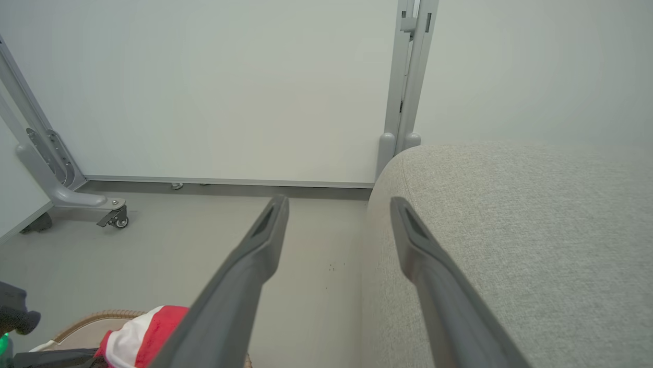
camera depth of the pale wall @ 204,72 (m): 0.611
the spot at 116,299 depth estimate (m): 0.552
the spot at 507,252 z-depth (m): 0.202
